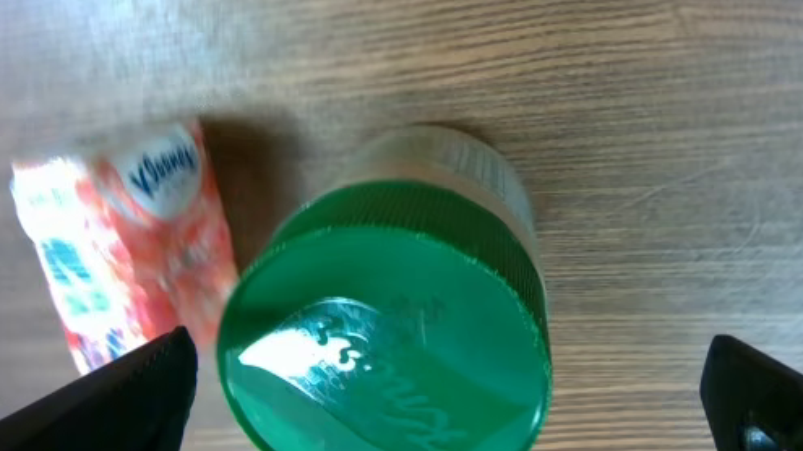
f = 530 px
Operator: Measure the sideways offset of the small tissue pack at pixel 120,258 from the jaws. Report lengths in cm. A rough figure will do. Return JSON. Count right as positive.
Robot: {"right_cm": -9}
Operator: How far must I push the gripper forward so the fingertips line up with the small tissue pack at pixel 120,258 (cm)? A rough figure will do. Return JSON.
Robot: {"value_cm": 4}
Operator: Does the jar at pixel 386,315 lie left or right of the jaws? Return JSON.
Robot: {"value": "left"}
